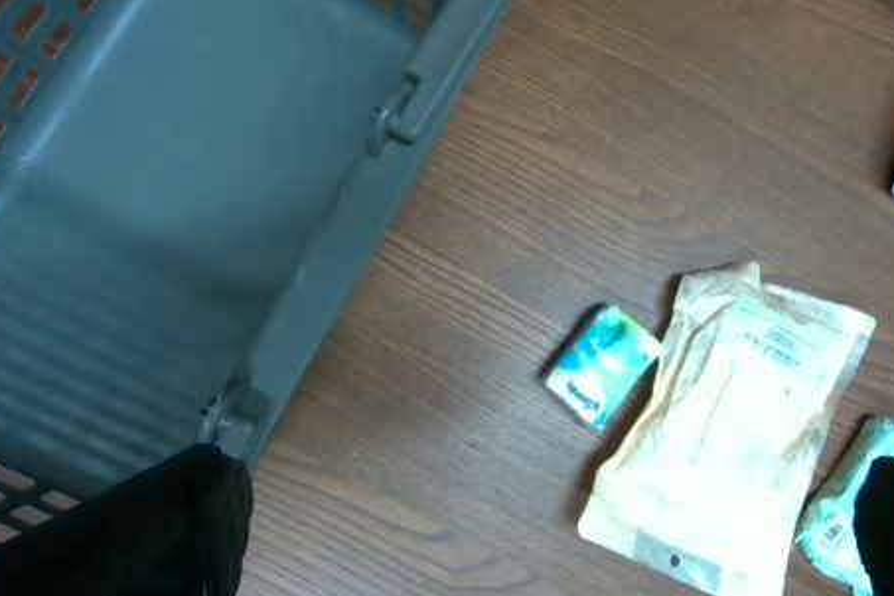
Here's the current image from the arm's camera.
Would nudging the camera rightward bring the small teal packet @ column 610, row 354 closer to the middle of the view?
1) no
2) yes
2) yes
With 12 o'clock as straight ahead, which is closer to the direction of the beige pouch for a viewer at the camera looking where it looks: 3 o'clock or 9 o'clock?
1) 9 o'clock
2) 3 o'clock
2) 3 o'clock
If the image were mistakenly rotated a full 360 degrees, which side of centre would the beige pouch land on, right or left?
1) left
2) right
2) right
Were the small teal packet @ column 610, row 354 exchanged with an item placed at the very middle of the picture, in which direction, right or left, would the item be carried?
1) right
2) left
1) right
